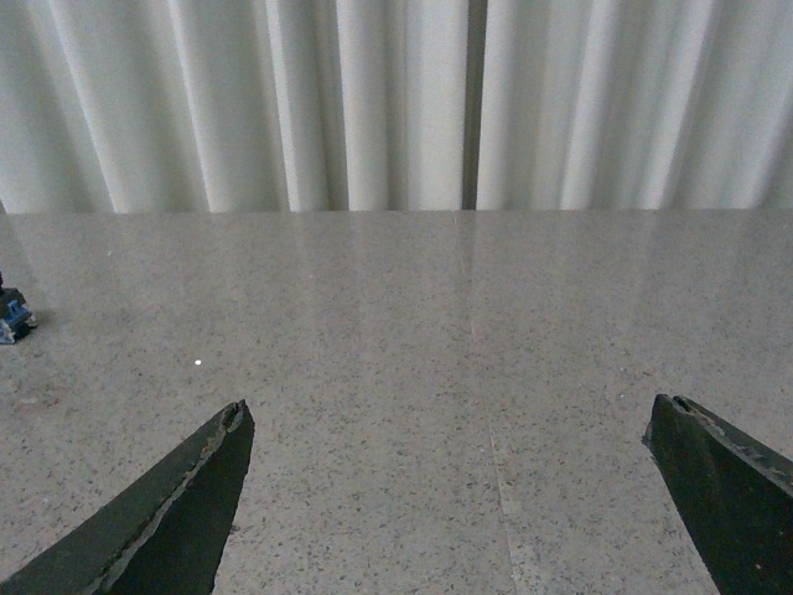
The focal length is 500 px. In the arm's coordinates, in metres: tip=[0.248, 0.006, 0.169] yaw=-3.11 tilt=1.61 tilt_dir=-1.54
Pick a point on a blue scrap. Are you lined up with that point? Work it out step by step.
Blue scrap: at (10, 314)
Where the gripper would land if it went straight down: below the picture
Offset right in the picture ≈ -0.333 m
Offset up in the picture ≈ 0.277 m
Picture right, in the arm's axes = (cos(yaw), sin(yaw)) = (cos(-3.11), sin(-3.11)) = (-1.000, -0.032)
Picture up, in the arm's axes = (-sin(yaw), cos(yaw)) = (0.032, -1.000)
Move = offset right × picture right + offset up × picture up = -0.333 × (-1.000, -0.032) + 0.277 × (0.032, -1.000) = (0.342, -0.266) m
New position = tip + move = (0.248, 0.006) + (0.342, -0.266) = (0.590, -0.260) m
Length of the move = √(0.342² + (-0.266)²) = 0.433 m
Lined up (within 0.02 m)? 0.433 ≥ 0.02, so no
